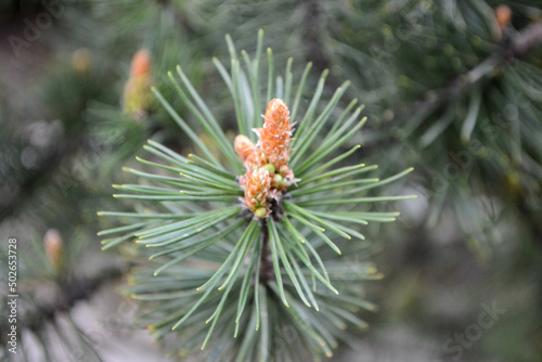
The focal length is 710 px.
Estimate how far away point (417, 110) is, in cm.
28.1
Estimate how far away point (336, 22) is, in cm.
30.6
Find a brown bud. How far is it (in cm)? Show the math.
Location: (53, 247)
Edge pixels: (51, 229), (56, 270)
Size in pixels = √((56 - 51)² + (270 - 229)²) = 41 px
Physical size ≈ 1.7 cm
Distance = focal length · physical size / size in pixels = 710 · 1.7 / 41 = 29.4 cm
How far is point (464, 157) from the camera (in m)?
0.28
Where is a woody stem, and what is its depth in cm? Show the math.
Location: (265, 255)
Edge pixels: (265, 220), (265, 283)
Size in pixels = 283 - 220 = 63 px
Physical size ≈ 2.1 cm
Distance = focal length · physical size / size in pixels = 710 · 2.1 / 63 = 23.7 cm
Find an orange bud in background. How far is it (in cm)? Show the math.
Location: (139, 86)
Edge pixels: (136, 118), (143, 49)
Size in pixels = √((143 - 136)² + (118 - 49)²) = 69 px
Physical size ≈ 2.7 cm
Distance = focal length · physical size / size in pixels = 710 · 2.7 / 69 = 27.8 cm
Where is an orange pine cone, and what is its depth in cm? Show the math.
Location: (275, 133)
Edge pixels: (276, 99), (276, 167)
Size in pixels = 167 - 99 = 68 px
Physical size ≈ 2.0 cm
Distance = focal length · physical size / size in pixels = 710 · 2.0 / 68 = 20.9 cm
